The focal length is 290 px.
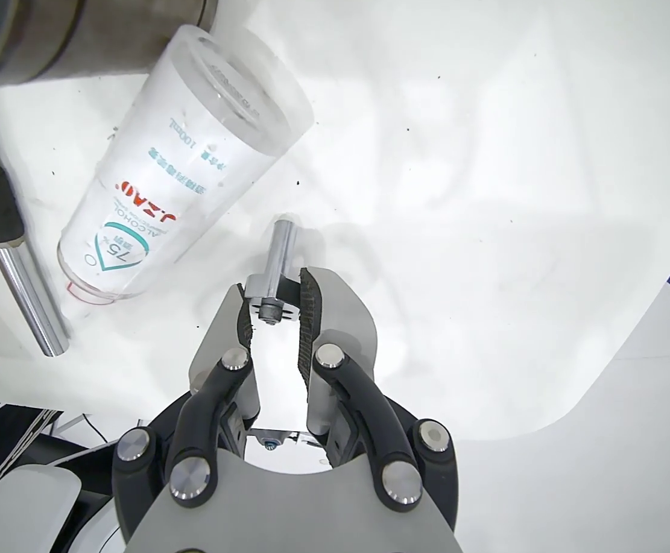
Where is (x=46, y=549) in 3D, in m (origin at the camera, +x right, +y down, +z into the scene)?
(-0.362, 0.345, 0.288)

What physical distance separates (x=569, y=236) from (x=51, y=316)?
278 millimetres

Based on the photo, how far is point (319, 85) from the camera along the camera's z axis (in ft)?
0.314

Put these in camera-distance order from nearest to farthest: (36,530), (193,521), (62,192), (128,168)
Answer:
(193,521) < (128,168) < (62,192) < (36,530)

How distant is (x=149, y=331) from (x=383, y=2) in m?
0.196

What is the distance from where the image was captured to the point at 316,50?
9.0 cm

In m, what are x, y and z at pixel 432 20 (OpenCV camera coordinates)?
(0.029, -0.076, 0.085)

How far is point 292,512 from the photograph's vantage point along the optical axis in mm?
53

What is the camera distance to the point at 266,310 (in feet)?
0.373

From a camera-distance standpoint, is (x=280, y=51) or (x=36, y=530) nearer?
(x=280, y=51)

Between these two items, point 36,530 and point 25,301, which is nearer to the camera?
point 25,301

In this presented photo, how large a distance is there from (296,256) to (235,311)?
4.1 cm

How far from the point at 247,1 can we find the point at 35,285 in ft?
0.585

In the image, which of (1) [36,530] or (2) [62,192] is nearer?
(2) [62,192]

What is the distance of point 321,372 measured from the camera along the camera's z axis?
82 mm

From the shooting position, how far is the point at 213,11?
81mm

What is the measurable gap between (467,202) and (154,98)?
110 mm

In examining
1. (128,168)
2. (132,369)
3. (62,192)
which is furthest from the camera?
(132,369)

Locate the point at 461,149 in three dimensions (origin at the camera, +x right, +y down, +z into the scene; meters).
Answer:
(0.045, -0.045, 0.106)

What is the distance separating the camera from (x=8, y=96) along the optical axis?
97mm

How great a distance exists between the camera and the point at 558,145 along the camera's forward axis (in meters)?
0.103

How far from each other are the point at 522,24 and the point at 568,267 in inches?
3.86

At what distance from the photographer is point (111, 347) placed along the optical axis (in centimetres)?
18.3
